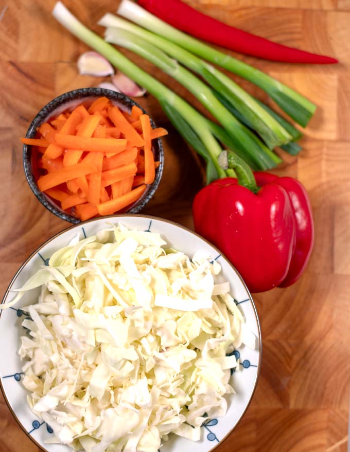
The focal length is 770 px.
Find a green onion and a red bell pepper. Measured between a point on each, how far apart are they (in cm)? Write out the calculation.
Green onion: pixel (211, 77), depth ≈ 59.2 cm
Red bell pepper: pixel (258, 224), depth ≈ 54.9 cm
Difference across the image ≈ 11.8 cm
Depth difference = 59.2 - 54.9 = 4.3 cm
Straight-line distance = √(difference across the image² + depth difference²) = √(11.8² + 4.3²) = 12.6 cm
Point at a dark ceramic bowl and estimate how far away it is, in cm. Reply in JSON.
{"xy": [70, 104], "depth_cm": 56.6}
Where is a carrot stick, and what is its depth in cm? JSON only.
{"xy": [91, 144], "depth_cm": 53.3}
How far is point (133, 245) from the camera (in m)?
0.517
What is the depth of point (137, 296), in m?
0.504
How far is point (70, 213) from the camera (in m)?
0.561
